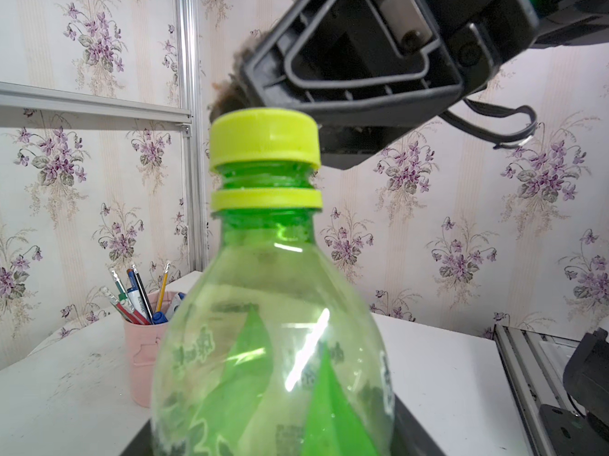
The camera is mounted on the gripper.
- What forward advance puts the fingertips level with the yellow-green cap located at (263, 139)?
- about 0.011 metres
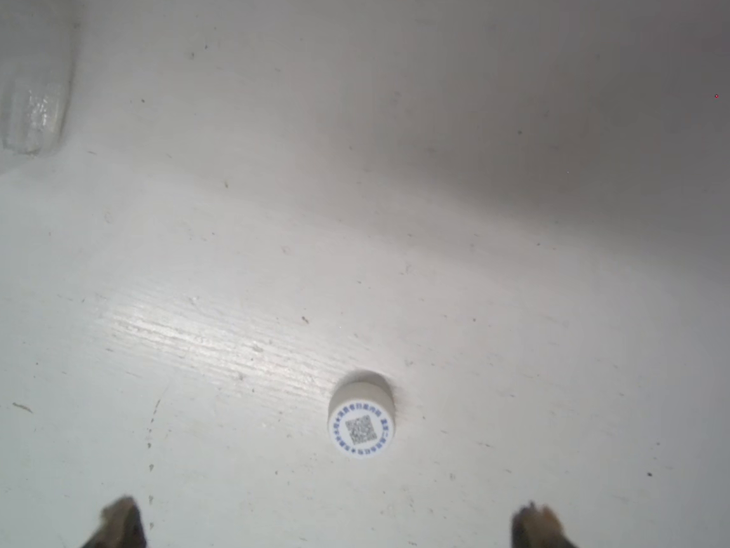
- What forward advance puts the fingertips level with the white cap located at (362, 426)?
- about 0.080 metres
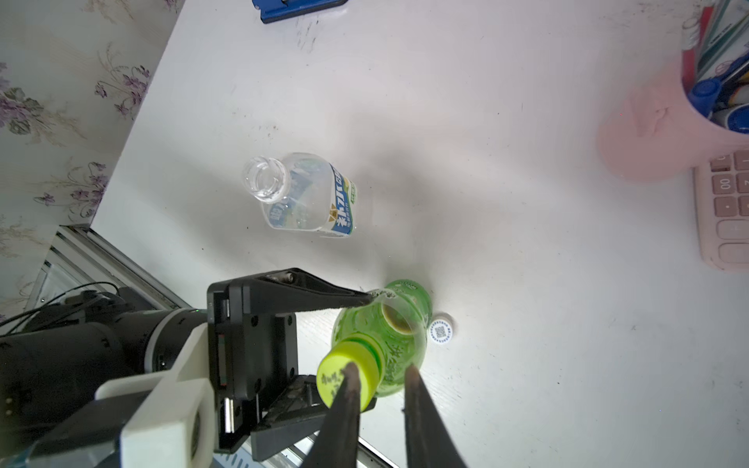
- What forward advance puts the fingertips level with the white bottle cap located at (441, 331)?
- about 0.181 metres
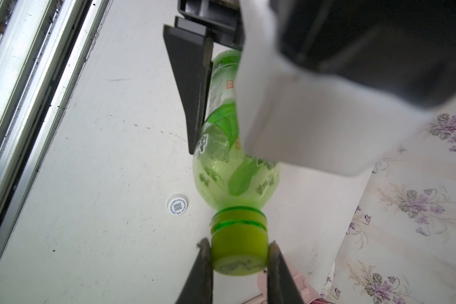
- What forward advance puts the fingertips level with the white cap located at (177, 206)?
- about 0.170 metres
